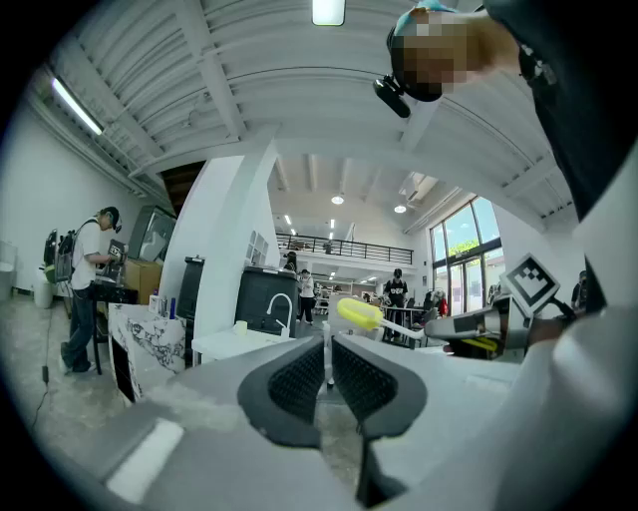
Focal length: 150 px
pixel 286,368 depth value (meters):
0.06
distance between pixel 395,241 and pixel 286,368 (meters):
7.33
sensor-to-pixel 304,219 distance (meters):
6.39
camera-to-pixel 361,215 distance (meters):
6.57
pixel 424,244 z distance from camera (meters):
5.92
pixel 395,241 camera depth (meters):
6.53
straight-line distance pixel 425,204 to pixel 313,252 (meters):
5.06
